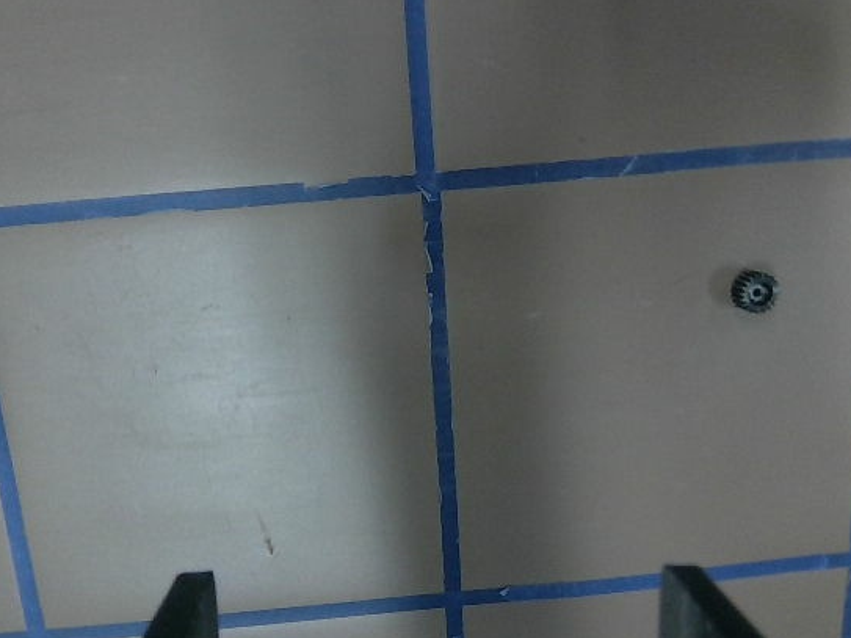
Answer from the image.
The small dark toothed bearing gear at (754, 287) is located 303 mm from the end effector's fingertips.
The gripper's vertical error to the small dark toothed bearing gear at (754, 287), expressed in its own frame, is 50 mm up.
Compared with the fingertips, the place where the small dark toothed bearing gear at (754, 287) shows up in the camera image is higher.
